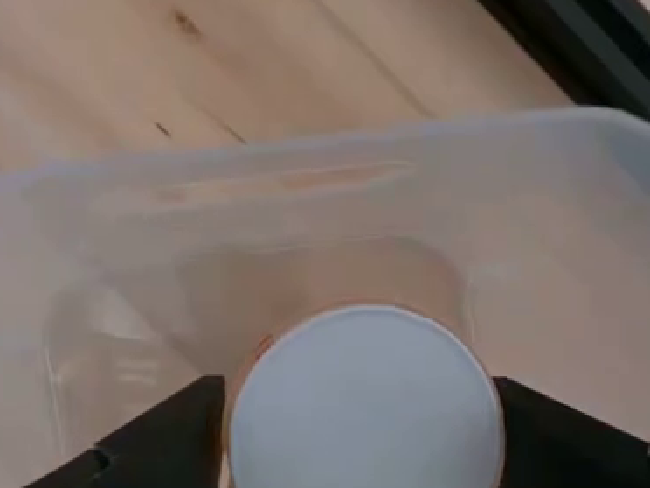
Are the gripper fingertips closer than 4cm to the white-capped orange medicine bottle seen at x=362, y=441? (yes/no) Yes.
